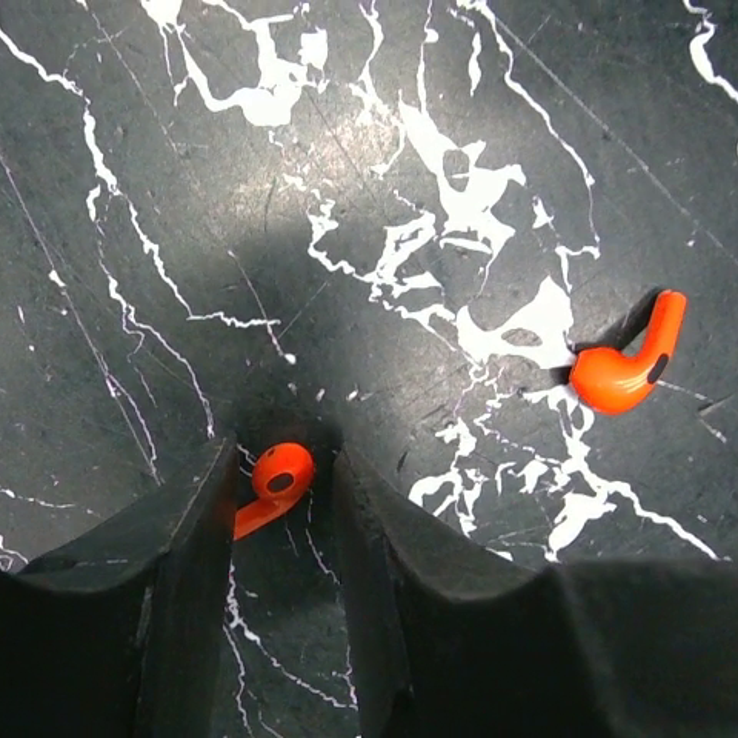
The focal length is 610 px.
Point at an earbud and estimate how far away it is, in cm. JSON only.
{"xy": [611, 380], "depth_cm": 13.6}
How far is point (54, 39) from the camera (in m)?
0.133
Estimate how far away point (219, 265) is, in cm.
14.3
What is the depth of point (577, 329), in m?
0.145
